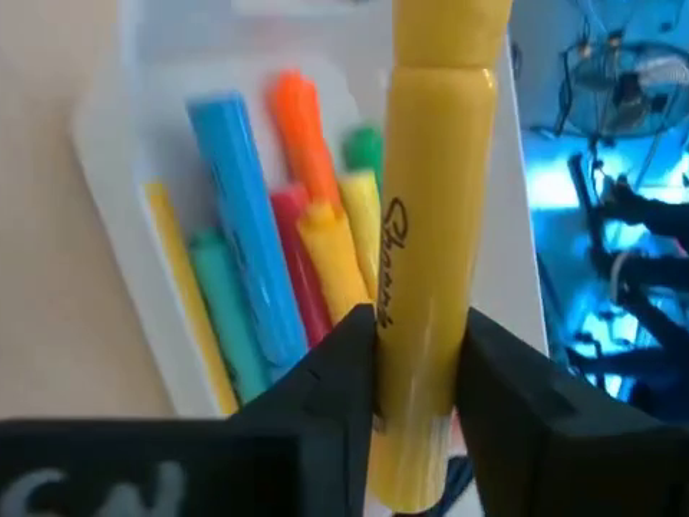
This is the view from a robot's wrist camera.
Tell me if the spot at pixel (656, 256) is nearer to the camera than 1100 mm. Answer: nope
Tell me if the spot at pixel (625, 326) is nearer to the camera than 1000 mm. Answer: nope
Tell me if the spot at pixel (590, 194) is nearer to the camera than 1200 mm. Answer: nope
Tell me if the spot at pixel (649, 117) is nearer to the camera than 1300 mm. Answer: nope
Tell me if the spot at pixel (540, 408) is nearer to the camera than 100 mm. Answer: yep
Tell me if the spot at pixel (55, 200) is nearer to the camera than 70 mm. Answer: nope
